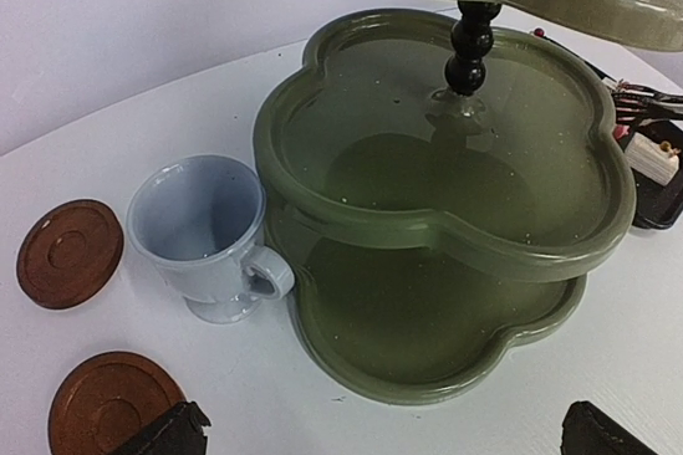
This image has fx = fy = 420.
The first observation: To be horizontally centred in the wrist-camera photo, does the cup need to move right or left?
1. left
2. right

2. right

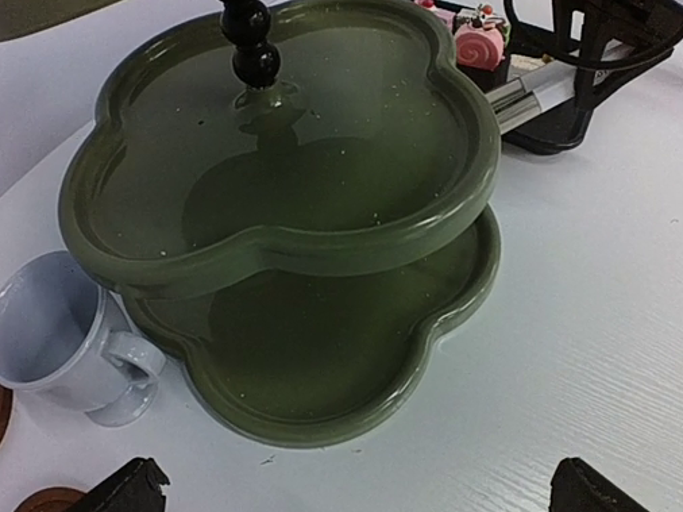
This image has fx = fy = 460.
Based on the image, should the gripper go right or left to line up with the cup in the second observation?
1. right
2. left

2. left

